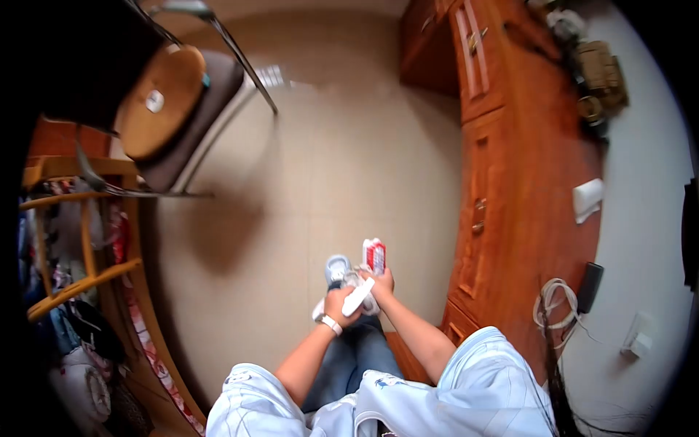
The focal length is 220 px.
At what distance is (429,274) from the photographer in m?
1.02

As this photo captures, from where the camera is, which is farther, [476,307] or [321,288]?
[321,288]

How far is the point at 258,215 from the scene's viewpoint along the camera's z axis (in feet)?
3.22

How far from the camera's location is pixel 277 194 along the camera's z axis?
98.8 centimetres

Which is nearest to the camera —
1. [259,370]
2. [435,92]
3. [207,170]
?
[259,370]

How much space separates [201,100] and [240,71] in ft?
0.48

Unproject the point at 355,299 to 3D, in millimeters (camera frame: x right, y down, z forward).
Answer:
(-10, 137, 445)

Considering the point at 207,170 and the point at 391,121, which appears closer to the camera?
the point at 207,170

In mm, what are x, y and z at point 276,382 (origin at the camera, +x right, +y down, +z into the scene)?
(-123, 219, 256)

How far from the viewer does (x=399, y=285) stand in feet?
3.43

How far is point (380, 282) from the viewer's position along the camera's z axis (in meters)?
0.56

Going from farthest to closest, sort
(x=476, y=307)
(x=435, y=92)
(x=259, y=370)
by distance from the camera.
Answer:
(x=435, y=92)
(x=476, y=307)
(x=259, y=370)

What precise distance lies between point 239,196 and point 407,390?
1.05m

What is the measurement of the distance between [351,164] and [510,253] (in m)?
0.81

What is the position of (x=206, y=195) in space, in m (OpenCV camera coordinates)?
(-0.755, -0.183, 0.892)

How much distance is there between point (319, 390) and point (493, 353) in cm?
43.1

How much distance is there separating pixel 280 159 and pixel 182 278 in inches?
36.57

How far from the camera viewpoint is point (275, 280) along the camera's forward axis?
1.06 metres

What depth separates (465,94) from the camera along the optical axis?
1.309 feet

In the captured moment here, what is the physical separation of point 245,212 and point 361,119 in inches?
27.66

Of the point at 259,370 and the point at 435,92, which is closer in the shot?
the point at 259,370

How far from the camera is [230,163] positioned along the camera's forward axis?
0.82 metres

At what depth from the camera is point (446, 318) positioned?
49.1 cm
